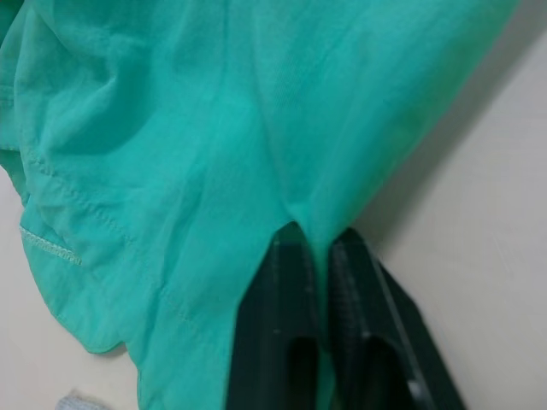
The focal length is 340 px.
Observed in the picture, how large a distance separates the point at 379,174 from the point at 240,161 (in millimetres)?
43

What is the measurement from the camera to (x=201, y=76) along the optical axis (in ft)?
0.39

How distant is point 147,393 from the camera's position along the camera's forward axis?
11.4cm

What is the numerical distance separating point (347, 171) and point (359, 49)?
2.8 cm

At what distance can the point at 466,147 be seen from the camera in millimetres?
84

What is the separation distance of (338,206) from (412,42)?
3.7cm

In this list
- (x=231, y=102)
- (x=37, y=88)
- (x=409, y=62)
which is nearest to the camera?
(x=409, y=62)

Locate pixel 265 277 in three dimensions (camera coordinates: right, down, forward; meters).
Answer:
(-0.002, 0.015, 0.067)

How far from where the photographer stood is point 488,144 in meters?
0.08

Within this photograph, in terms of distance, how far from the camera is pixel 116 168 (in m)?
0.14

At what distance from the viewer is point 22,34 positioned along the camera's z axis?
0.569 ft

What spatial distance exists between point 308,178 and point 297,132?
12 mm

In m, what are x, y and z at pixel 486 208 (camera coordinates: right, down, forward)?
(0.052, 0.001, 0.081)

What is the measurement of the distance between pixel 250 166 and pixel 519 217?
0.07 metres

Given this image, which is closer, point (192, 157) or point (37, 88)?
point (192, 157)

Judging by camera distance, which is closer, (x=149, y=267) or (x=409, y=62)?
(x=409, y=62)

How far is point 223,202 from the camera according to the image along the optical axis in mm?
105

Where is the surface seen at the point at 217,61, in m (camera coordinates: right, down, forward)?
(-0.019, -0.047, 0.111)

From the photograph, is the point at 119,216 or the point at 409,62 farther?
the point at 119,216

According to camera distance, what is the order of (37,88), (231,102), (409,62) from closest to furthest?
(409,62) → (231,102) → (37,88)

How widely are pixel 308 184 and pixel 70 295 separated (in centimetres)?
13.7

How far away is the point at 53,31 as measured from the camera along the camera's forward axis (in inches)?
5.85

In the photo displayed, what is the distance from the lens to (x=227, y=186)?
0.10 meters
